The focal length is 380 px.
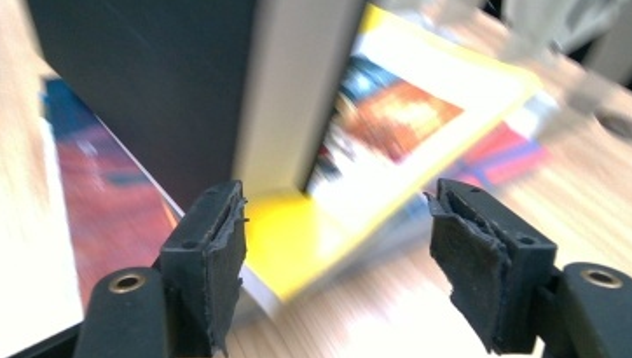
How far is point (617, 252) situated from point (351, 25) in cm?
25.3

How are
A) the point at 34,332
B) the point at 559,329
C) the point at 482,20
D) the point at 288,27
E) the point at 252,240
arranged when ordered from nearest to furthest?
1. the point at 559,329
2. the point at 288,27
3. the point at 252,240
4. the point at 34,332
5. the point at 482,20

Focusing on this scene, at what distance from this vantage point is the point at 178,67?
4.84 inches

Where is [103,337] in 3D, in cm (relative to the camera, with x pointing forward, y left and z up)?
(5.2, 3.0, -2.2)

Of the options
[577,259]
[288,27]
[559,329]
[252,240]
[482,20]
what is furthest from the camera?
[482,20]

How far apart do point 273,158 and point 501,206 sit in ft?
0.248

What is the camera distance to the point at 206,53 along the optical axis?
4.38 inches

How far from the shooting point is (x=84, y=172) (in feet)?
0.528

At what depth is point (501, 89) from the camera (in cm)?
20.3

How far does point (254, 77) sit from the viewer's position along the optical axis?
0.106m

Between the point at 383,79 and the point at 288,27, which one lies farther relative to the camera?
the point at 383,79

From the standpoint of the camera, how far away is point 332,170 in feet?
0.537

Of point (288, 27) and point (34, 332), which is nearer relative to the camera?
point (288, 27)

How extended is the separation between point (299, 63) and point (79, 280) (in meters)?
0.100

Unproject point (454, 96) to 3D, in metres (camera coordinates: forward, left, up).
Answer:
(0.204, -0.074, 0.044)

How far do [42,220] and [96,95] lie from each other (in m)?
0.077

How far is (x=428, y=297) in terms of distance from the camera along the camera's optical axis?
0.207 m

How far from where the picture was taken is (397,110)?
0.648 ft

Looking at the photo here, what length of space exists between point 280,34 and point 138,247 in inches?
3.70

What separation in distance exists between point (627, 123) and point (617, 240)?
18.2 cm

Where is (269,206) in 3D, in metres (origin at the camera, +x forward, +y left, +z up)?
(0.144, 0.018, -0.011)

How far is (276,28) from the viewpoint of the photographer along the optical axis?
100 mm
